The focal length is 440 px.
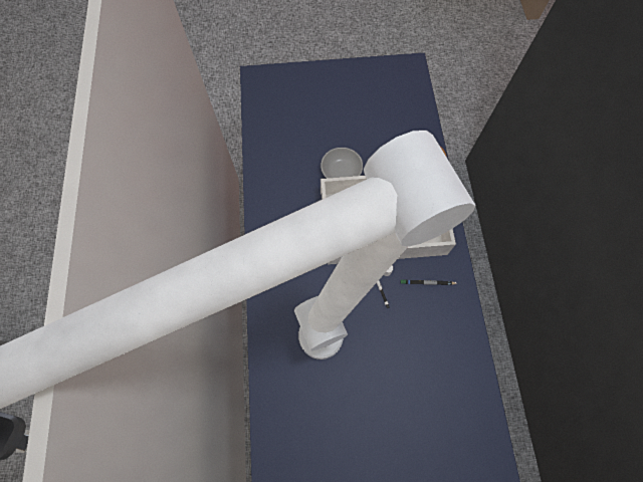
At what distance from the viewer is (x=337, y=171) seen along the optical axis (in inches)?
46.69

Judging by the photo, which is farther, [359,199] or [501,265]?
[501,265]

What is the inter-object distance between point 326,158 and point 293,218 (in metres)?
0.78

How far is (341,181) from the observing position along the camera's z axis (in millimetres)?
1100

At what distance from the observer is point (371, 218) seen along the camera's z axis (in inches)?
16.07

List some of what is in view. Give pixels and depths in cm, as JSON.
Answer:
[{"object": "bowl", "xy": [342, 163], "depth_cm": 119.5}]

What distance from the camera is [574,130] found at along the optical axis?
1.18 metres

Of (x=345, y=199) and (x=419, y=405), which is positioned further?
(x=419, y=405)

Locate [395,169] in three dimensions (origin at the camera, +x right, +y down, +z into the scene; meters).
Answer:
(0.068, -0.066, 0.406)

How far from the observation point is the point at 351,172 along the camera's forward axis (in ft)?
3.89

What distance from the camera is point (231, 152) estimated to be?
201.5cm

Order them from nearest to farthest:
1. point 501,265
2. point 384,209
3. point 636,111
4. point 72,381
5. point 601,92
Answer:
point 384,209
point 72,381
point 636,111
point 601,92
point 501,265

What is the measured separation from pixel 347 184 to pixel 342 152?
0.391 feet

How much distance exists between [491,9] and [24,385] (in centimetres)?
261.2

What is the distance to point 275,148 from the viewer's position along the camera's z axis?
47.94 inches

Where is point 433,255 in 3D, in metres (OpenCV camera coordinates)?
(0.279, 0.036, 1.099)

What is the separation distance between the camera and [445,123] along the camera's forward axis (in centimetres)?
206.7

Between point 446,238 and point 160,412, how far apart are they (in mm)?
726
